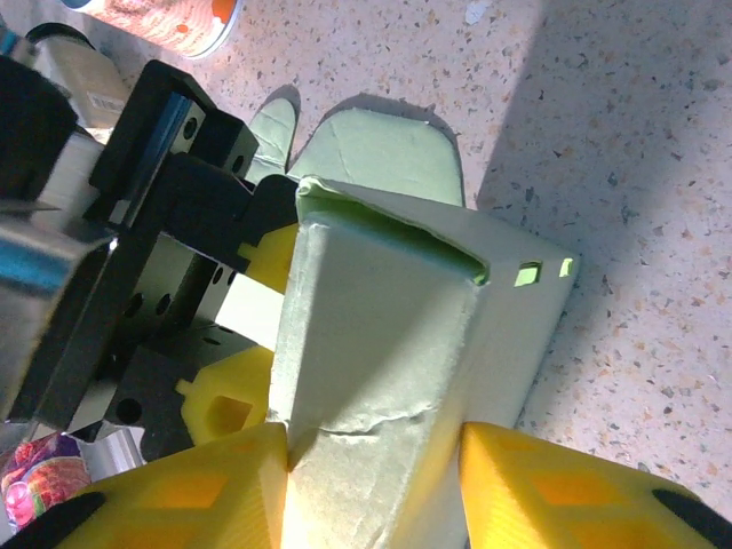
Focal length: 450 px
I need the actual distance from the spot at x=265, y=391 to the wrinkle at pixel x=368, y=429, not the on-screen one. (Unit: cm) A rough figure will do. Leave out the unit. 4
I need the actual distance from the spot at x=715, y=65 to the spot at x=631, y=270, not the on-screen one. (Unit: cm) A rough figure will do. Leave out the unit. 6
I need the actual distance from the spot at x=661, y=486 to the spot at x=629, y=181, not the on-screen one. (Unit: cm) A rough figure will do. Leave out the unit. 11
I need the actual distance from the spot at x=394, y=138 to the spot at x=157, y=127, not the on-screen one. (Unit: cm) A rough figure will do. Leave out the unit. 10
